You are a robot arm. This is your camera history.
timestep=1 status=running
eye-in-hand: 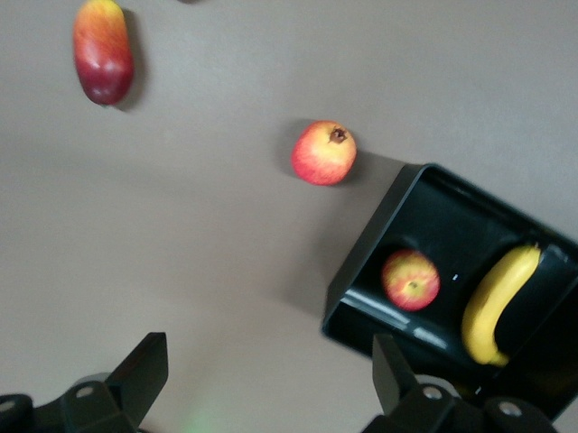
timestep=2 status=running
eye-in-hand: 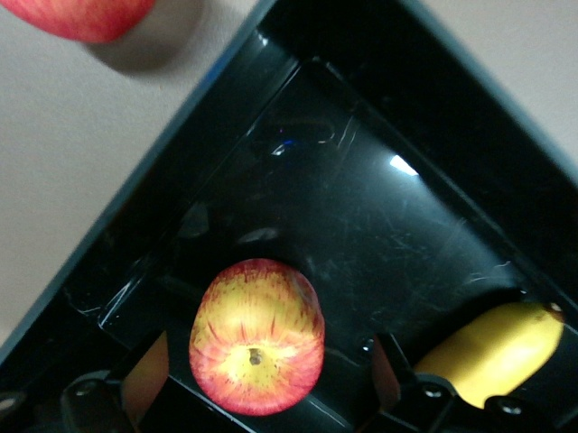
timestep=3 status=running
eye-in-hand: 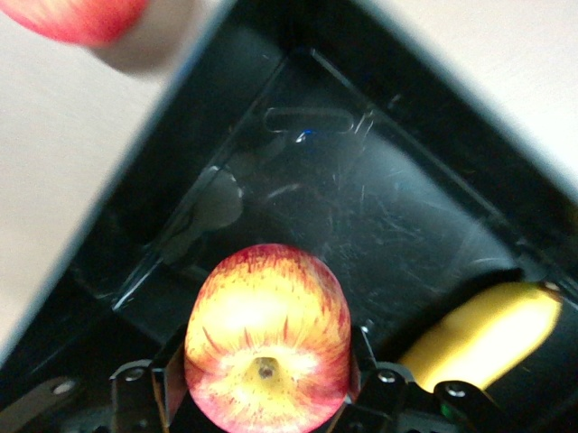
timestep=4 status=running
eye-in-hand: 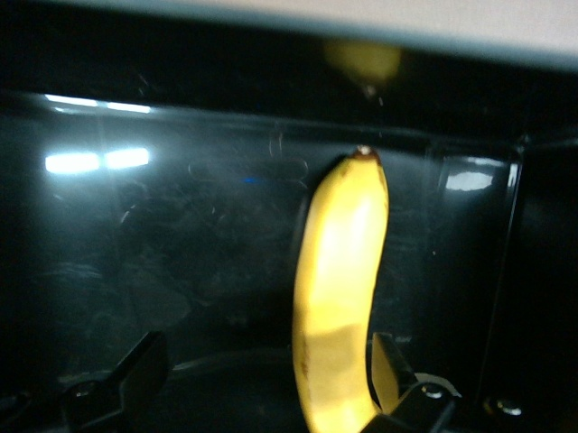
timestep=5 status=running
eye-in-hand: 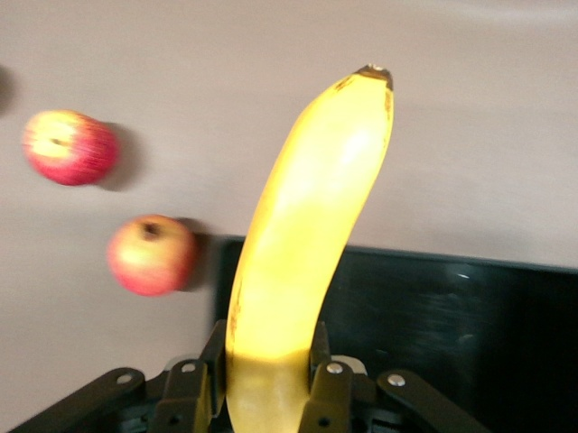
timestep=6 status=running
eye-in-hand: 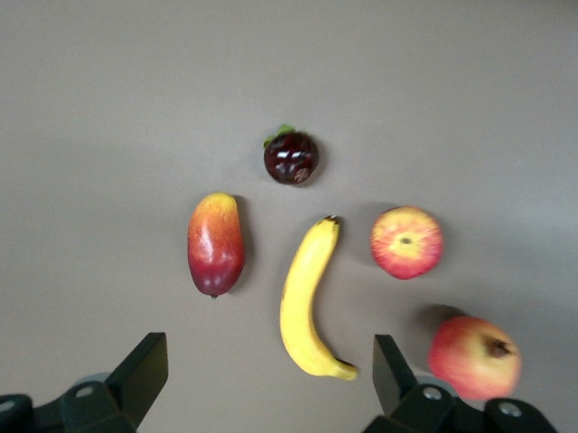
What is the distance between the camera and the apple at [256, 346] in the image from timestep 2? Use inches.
about 6.3in
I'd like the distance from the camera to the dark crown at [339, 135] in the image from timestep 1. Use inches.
about 15.5in
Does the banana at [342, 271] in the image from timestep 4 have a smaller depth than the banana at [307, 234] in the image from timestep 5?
no
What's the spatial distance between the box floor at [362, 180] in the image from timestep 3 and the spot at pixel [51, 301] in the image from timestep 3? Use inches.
about 6.7in
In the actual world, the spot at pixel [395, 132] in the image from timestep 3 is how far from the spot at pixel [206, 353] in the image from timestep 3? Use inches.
about 6.2in
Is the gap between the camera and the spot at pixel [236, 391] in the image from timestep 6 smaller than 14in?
no
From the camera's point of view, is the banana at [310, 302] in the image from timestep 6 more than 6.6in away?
yes
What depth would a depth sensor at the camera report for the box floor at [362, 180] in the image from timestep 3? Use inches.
about 8.5in
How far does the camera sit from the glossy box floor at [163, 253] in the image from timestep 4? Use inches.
about 7.3in
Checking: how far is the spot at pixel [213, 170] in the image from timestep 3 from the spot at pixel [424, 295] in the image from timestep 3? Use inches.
about 6.3in
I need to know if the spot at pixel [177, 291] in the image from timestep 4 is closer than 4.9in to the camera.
no
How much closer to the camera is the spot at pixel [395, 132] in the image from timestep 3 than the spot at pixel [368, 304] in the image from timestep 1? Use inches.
12.6in
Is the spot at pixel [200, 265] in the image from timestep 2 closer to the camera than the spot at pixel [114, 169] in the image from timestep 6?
yes
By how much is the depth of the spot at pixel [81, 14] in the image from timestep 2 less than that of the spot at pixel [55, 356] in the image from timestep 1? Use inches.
17.9in
